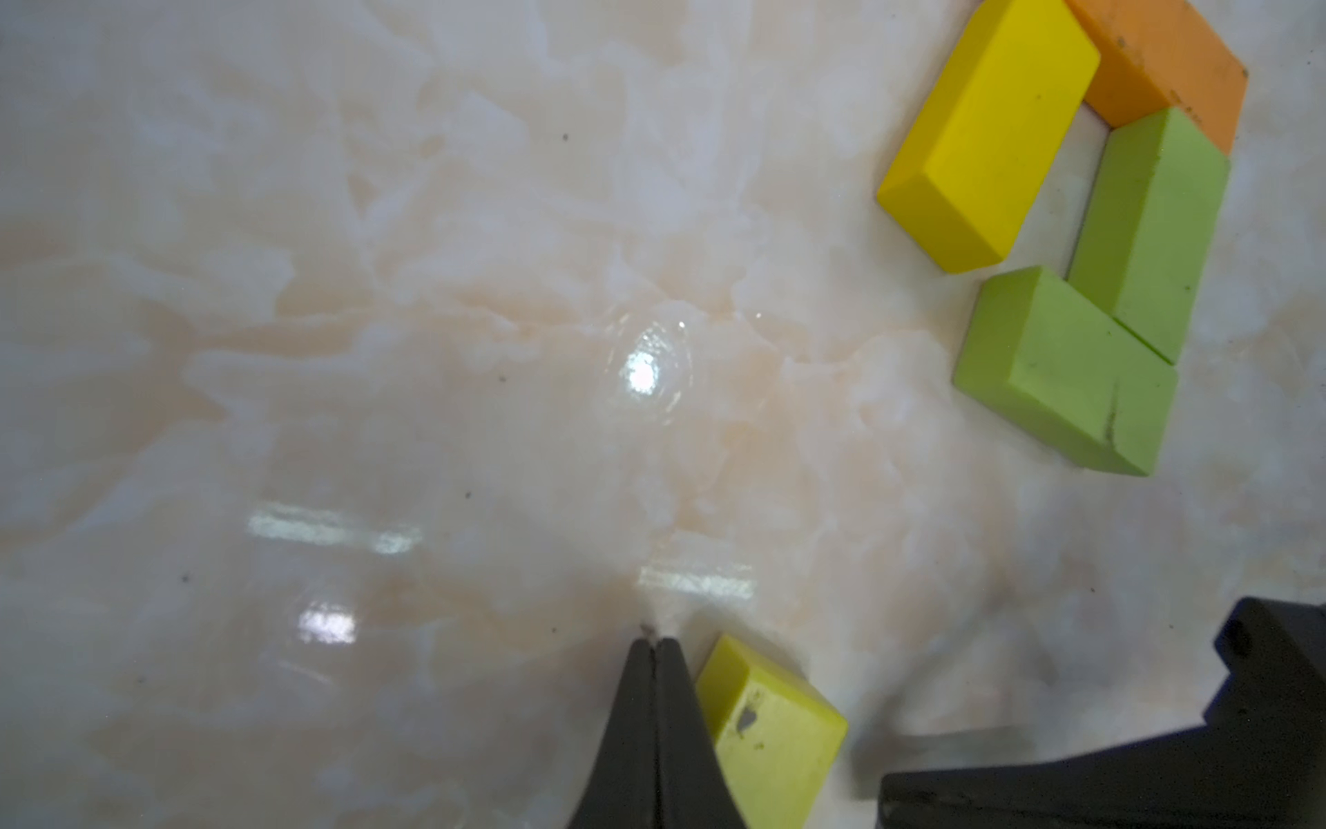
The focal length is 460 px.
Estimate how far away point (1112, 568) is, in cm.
14.3
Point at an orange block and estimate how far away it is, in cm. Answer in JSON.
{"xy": [1167, 61], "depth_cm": 12.3}
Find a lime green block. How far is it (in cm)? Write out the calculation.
Location: (1148, 229)
Edge pixels: (1122, 323), (1180, 110)
Apparent size = √((1180 − 1122)² + (323 − 110)²) = 221 px
True size ≈ 5.9 cm
Distance = focal length × true size ÷ apparent size = 460 × 5.9 ÷ 221 = 12.3 cm
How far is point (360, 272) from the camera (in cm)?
8.0
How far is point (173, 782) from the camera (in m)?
0.074
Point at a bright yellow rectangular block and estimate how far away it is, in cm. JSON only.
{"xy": [983, 142], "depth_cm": 10.3}
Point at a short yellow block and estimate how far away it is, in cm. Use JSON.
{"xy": [775, 729], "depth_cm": 8.8}
